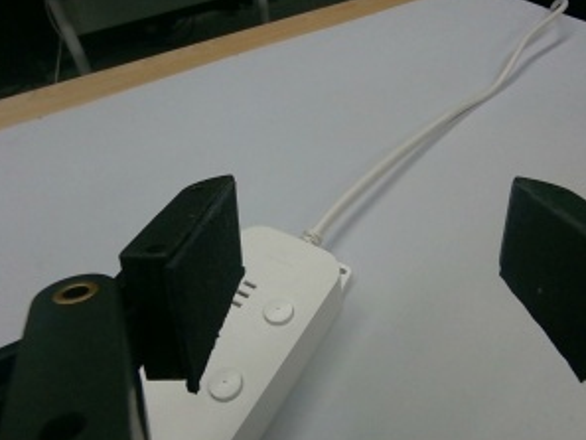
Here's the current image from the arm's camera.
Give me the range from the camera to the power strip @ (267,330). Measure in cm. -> 20.7
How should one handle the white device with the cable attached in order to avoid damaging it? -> Grip its body; avoid pulling the cable.
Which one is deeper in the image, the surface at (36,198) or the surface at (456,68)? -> surface at (456,68)
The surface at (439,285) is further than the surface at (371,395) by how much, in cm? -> 4.4
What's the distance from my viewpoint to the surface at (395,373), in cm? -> 21.8
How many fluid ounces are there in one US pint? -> 16 US fluid ounces.
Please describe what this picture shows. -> Two dark gripper fingers are positioned over a pale tabletop, on which lies a white device resembling a power strip, with round buttons and a white cable extending towards the far edge.
